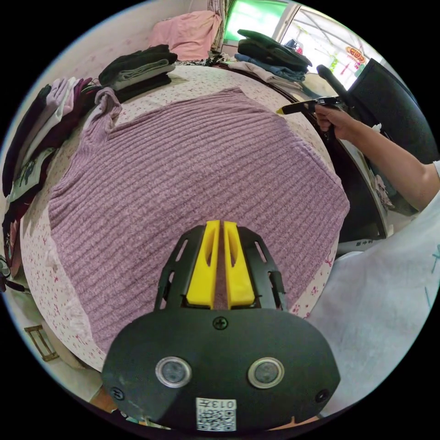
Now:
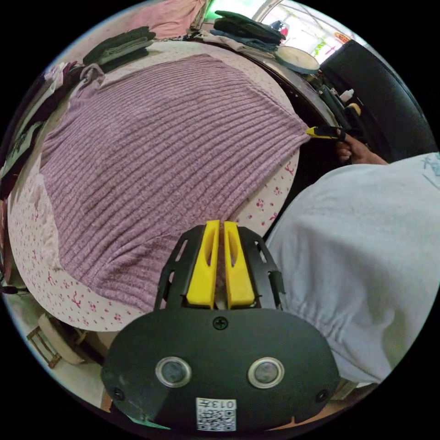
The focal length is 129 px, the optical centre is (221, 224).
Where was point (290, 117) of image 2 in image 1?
[333, 185]
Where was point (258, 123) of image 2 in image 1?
[305, 207]
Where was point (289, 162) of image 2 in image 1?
[329, 252]
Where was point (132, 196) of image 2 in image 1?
hidden
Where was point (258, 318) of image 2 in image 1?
on the gripper
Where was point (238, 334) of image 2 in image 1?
on the gripper
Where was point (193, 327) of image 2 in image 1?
on the gripper
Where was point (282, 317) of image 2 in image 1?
on the gripper
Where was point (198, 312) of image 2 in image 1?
on the gripper
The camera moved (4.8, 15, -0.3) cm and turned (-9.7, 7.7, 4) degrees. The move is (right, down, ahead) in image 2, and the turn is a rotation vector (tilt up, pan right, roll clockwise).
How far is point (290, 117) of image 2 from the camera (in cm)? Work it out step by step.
Match in image 1: (333, 185)
Lens distortion: too large to triangulate
Depth ≈ 27.2 cm
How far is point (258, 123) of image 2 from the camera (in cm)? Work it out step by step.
Match in image 1: (305, 207)
Lens distortion: too large to triangulate
Depth ≈ 24.0 cm
